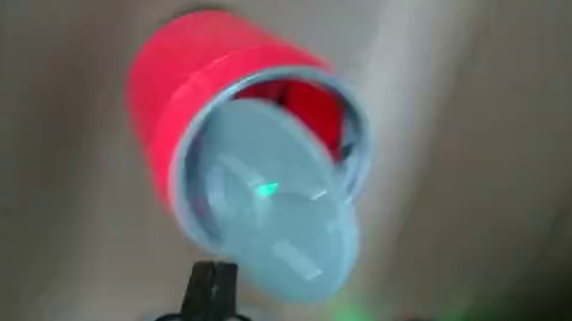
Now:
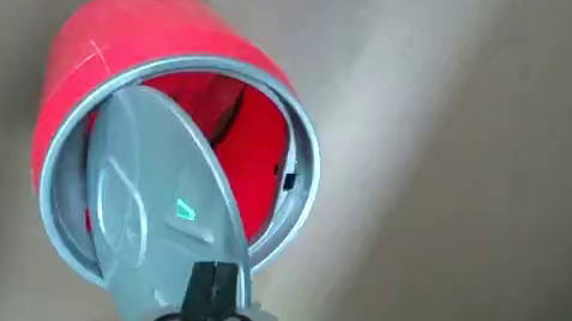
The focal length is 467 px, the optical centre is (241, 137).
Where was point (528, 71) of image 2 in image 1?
[517, 29]
